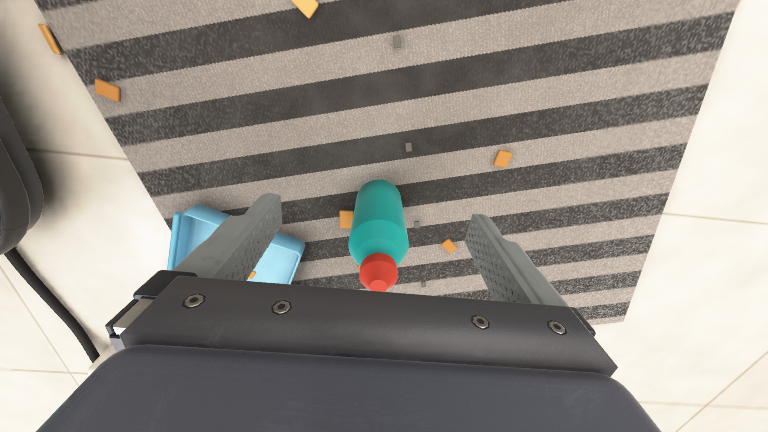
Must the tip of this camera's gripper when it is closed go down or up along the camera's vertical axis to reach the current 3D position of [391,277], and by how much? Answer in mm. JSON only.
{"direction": "down", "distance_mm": 54}

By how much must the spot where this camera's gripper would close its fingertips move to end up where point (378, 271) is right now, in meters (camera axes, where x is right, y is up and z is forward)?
(-0.001, -0.047, 0.080)

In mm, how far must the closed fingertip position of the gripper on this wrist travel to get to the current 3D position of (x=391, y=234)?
116

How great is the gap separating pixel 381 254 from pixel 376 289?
3.2 cm

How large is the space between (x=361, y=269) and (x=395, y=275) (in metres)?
0.032

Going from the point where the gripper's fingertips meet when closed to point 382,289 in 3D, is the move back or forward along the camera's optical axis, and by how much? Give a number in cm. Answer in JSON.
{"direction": "forward", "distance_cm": 8.1}

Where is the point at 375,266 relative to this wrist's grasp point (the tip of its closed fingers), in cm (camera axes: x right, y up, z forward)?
(-0.3, -4.3, 8.2)

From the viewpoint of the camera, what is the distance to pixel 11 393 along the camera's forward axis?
625 mm

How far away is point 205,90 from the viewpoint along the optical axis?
335 mm

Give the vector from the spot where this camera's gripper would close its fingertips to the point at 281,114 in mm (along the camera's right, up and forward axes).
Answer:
(-126, 130, 185)

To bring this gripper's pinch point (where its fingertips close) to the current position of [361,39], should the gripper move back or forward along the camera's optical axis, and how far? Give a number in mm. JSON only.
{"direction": "forward", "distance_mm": 149}

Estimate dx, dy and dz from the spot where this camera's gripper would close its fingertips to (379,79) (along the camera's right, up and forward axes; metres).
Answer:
(-0.001, 0.167, 0.169)

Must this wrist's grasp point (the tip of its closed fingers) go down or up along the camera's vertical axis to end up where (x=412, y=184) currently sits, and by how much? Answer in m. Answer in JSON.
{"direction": "up", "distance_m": 0.047}

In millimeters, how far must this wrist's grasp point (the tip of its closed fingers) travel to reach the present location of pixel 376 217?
125

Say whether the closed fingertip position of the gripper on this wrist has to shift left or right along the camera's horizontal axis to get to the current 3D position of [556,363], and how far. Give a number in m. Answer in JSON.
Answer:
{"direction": "right", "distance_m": 0.043}

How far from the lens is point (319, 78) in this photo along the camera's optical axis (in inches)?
13.03

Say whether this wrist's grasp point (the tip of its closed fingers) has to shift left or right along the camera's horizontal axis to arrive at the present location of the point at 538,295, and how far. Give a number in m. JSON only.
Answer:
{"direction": "right", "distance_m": 0.061}

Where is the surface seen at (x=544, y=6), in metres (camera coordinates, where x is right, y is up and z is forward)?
(0.176, 0.230, 0.302)

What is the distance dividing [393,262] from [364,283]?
33 mm

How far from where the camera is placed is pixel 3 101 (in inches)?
13.62
